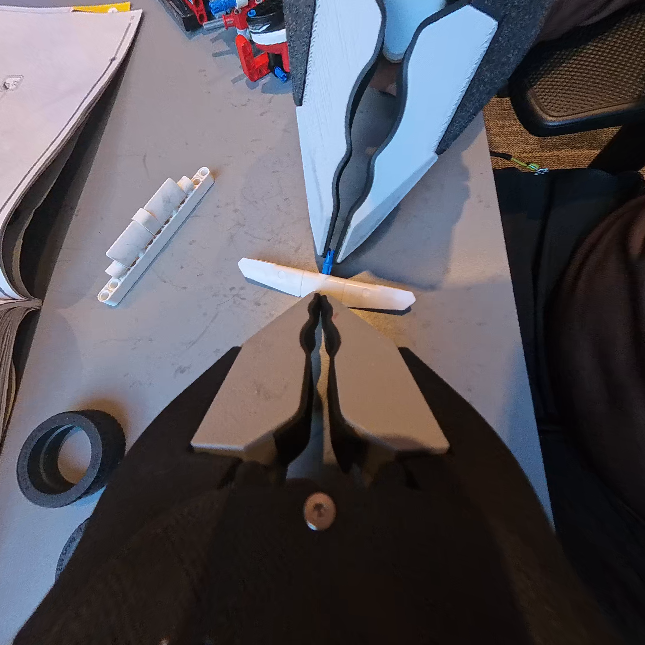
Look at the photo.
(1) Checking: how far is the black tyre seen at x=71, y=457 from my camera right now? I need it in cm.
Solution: 14.2 cm
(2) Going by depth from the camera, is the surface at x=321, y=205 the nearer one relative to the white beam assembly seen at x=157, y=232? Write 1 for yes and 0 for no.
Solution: 1
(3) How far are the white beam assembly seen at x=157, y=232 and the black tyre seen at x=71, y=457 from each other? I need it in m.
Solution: 0.131 m
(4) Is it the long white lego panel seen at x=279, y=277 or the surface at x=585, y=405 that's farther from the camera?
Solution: the surface at x=585, y=405
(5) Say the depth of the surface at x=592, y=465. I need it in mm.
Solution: 208 mm
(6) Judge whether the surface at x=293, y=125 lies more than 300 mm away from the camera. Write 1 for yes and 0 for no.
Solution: 0
